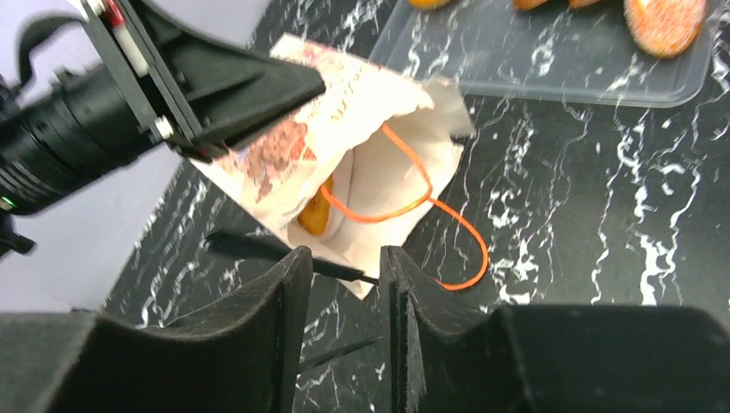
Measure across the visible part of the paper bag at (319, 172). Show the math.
Real size ~ 19.6 cm
Opposite edges: (276, 235), (391, 71)
Size in the image = sqrt((391 - 276)**2 + (235 - 71)**2) = 200 px
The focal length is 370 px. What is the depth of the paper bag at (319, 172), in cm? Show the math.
Depth = focal length * real size / size in the image = 370 * 19.6 / 200 = 36.3 cm
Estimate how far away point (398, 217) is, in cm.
43.4
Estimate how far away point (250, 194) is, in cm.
39.8
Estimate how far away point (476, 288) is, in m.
0.36
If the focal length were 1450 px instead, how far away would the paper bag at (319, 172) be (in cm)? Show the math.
Depth = focal length * real size / size in the image = 1450 * 19.6 / 200 = 142.1 cm
